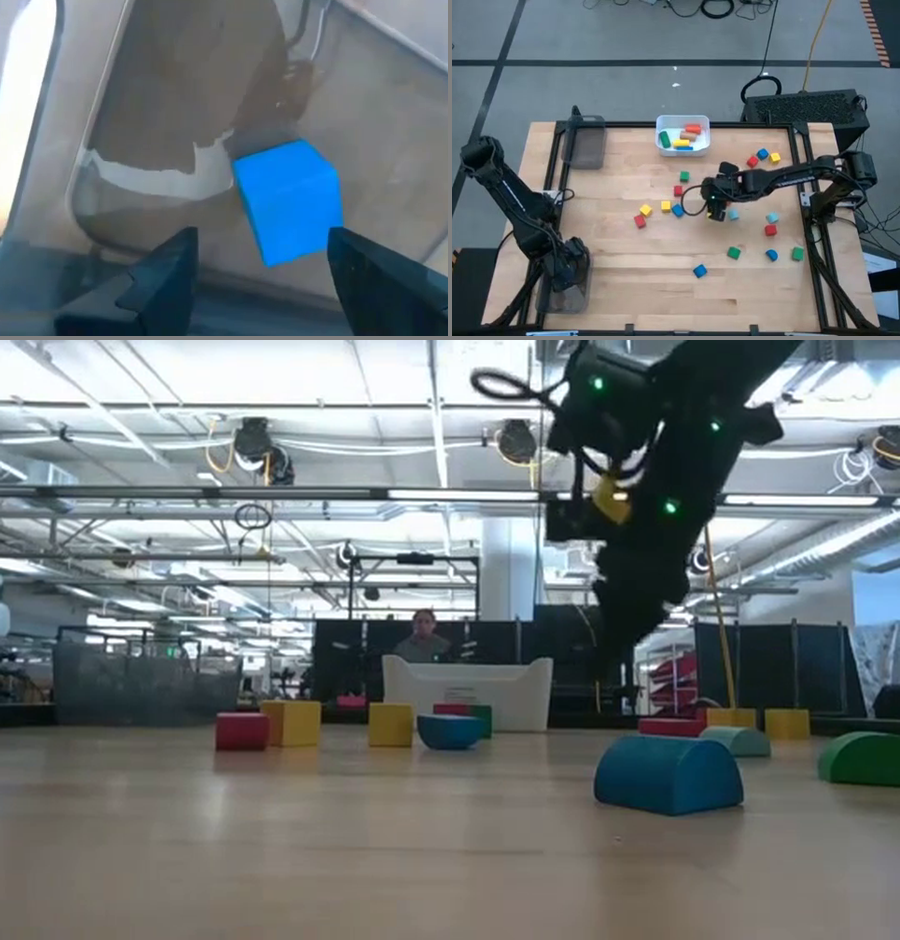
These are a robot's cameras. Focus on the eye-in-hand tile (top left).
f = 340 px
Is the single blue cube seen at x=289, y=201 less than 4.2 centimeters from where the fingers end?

Yep

